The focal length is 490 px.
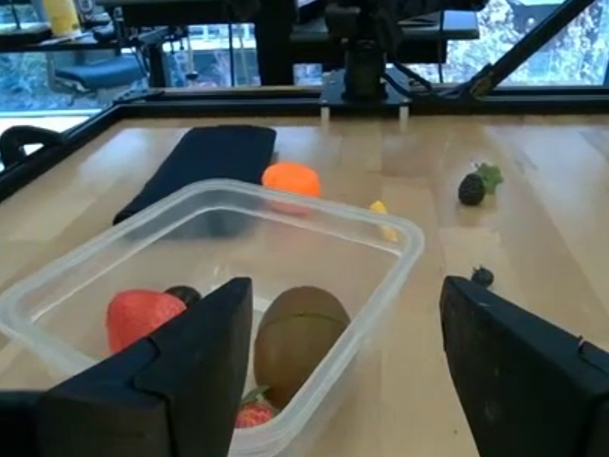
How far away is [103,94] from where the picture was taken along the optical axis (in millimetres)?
2953

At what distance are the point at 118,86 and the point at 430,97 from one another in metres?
2.635

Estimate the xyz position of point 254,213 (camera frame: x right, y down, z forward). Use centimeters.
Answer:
(-3.4, -1.0, 33.3)

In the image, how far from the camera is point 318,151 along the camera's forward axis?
1.855 ft

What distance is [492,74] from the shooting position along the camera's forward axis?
2.026 ft

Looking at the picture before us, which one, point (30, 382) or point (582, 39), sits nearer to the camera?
point (30, 382)

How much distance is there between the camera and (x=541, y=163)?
500 millimetres

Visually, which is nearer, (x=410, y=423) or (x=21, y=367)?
(x=410, y=423)

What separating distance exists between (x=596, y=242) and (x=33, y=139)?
1.993ft

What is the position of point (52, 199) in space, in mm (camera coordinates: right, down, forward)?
(-259, -30, 499)

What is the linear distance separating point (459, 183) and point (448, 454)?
0.298 meters

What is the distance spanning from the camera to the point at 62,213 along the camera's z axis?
1.544ft

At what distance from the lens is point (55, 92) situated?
3118mm

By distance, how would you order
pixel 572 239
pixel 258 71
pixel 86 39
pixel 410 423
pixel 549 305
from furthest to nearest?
pixel 86 39 > pixel 258 71 > pixel 572 239 > pixel 549 305 > pixel 410 423

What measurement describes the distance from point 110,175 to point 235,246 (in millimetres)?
235

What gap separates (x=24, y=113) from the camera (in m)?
3.283

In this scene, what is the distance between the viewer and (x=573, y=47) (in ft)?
8.749

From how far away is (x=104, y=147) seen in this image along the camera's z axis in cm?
62.7

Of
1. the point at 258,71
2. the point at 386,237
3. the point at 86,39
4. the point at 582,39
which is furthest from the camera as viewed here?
the point at 582,39

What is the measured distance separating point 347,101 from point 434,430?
1.632 feet

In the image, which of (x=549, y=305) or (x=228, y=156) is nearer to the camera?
(x=549, y=305)

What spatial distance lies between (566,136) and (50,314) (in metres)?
0.556

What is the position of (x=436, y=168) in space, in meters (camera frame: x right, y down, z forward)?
(0.138, -0.063, 0.509)
